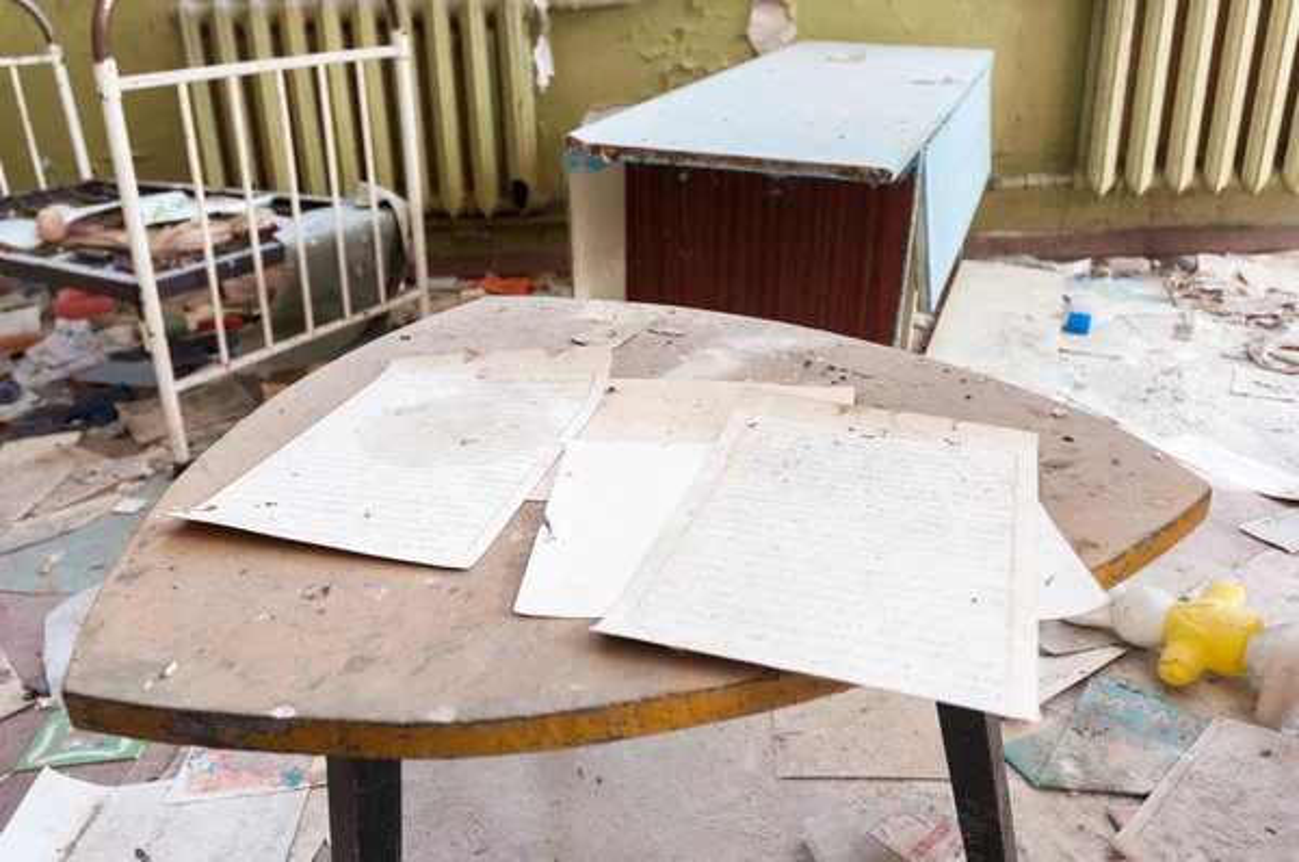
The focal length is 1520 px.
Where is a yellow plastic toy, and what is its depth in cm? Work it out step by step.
Location: (1189, 629)
Opposite edges: (1111, 618), (1252, 637)
Span in pixels = √((1252 − 1111)² + (637 − 618)²) = 142 px
True span ≈ 12.2 cm
Depth = focal length × true span ÷ span in pixels = 1520 × 12.2 ÷ 142 = 130.6 cm
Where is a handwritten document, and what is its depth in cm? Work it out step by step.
Location: (856, 553)
Opposite edges: (657, 540), (1033, 566)
Span in pixels = √((1033 − 657)² + (566 − 540)²) = 377 px
True span ≈ 18.9 cm
Depth = focal length × true span ÷ span in pixels = 1520 × 18.9 ÷ 377 = 76.2 cm
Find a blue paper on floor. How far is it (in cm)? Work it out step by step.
Location: (1109, 743)
Opposite edges: (1012, 765), (1206, 722)
Span in pixels = √((1206 − 1012)² + (765 − 722)²) = 199 px
True span ≈ 16.2 cm
Depth = focal length × true span ÷ span in pixels = 1520 × 16.2 ÷ 199 = 123.7 cm
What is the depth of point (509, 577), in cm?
76.8
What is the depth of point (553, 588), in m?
0.756
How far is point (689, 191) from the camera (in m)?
1.666
